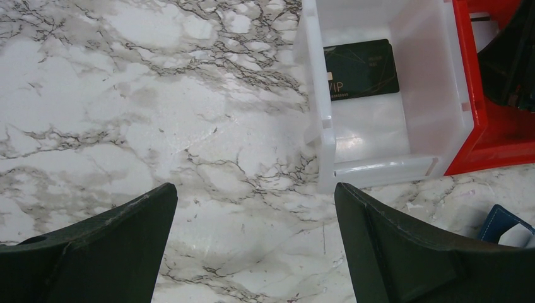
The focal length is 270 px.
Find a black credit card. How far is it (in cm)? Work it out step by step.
Position in the image: (361, 69)
Edge pixels: (357, 42), (365, 96)
Size in the image = √((365 − 357)² + (96 − 42)²) = 55 px
Real size ≈ 5.9 cm
Distance = focal length × real size / size in the image = 270 × 5.9 / 55 = 29.0 cm
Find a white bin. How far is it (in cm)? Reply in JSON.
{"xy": [322, 126], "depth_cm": 20.6}
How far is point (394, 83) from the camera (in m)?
0.287
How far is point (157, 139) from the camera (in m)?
0.279
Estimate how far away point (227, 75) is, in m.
0.286
